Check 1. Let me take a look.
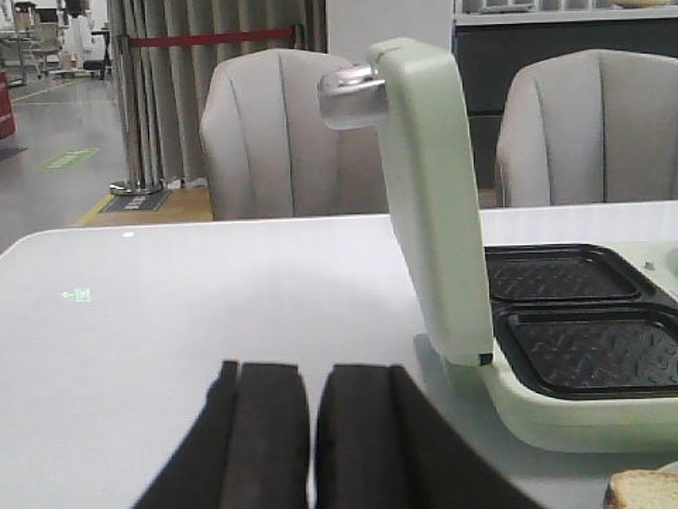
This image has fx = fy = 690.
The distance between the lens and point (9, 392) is 0.515 m.
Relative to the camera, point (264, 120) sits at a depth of 1.713 m.
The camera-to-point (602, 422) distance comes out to 0.384 m.
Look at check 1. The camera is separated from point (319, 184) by 1.775 m.
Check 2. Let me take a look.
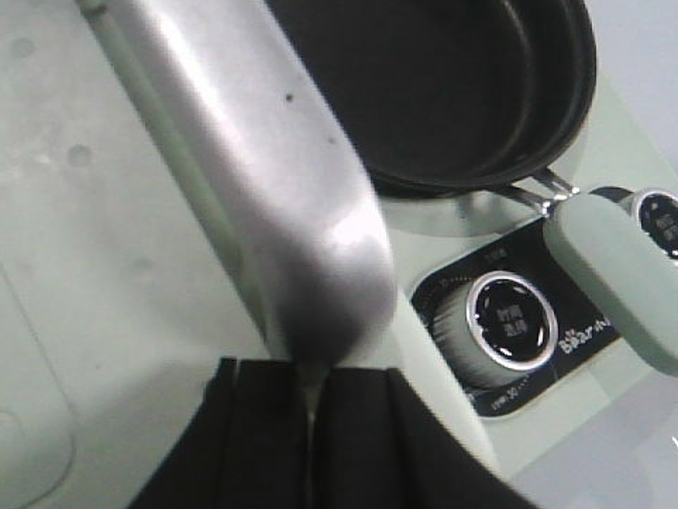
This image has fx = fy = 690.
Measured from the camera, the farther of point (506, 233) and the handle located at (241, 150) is point (506, 233).
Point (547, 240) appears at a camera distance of 0.224 m.
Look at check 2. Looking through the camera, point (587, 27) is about 0.282 m away.
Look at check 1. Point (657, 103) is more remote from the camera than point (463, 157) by 1.028 m.
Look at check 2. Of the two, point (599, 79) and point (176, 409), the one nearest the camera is point (176, 409).
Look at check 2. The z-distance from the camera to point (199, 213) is 0.127 m.
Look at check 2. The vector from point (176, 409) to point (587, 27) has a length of 0.239 m.
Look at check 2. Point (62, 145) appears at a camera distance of 0.126 m.
